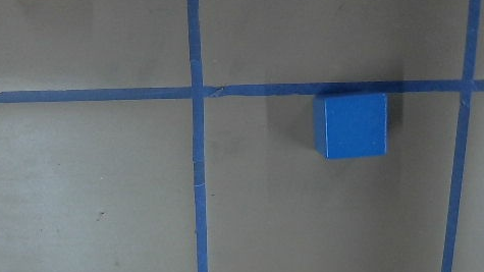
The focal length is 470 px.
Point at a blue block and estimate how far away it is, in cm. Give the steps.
Pixel: (350, 120)
Edges: (314, 126), (386, 126)
Span in the image = 386 - 314 = 72 px
True span ~ 5.9 cm
Distance from the camera = focal length * true span / span in the image = 470 * 5.9 / 72 = 38.5 cm
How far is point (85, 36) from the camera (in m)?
0.408
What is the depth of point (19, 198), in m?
0.446
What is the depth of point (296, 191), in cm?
44.2
